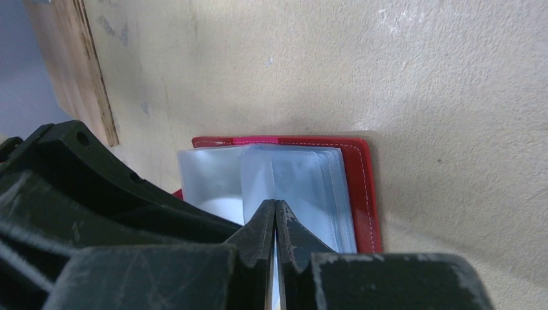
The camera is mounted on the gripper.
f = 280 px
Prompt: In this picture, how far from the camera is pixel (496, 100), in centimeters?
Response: about 9.8 centimeters

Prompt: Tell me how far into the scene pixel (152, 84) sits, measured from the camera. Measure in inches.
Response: about 10.4 inches

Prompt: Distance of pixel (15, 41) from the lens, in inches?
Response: about 18.6 inches

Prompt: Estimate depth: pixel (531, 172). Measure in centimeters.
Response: about 9.8 centimeters

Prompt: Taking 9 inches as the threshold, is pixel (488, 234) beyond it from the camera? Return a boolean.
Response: false

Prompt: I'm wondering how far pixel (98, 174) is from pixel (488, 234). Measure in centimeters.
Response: about 17.4 centimeters

